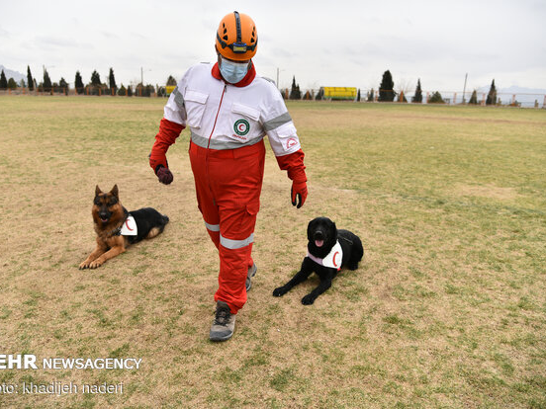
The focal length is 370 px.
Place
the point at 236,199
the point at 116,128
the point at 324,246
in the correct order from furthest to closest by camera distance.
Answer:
the point at 116,128, the point at 324,246, the point at 236,199

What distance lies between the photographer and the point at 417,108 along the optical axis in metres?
39.9

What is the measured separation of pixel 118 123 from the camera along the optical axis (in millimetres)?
15931

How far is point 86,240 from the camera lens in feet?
15.2

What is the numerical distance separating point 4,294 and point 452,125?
67.2ft

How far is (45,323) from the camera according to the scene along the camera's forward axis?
3012mm

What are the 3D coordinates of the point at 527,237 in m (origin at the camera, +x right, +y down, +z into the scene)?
(3.37, 0.44, 4.98)

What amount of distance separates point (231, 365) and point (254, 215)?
1.13m

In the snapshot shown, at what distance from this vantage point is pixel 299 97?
199 feet

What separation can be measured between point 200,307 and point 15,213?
381cm

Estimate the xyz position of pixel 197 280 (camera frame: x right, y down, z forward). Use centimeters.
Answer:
(-78, 78, 379)

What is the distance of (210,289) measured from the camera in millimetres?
3627

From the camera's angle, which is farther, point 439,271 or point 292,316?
point 439,271

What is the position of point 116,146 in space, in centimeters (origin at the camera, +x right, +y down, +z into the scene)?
(-455, -168, 1058)

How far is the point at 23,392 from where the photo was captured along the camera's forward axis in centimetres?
235

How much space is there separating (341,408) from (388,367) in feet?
1.79

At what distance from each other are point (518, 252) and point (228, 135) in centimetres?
392

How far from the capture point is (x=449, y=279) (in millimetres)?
3911

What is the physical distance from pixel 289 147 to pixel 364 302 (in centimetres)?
165

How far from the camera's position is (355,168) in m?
8.76

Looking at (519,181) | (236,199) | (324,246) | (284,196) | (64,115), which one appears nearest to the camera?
(236,199)

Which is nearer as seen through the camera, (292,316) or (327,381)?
(327,381)

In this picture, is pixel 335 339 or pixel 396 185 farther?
pixel 396 185
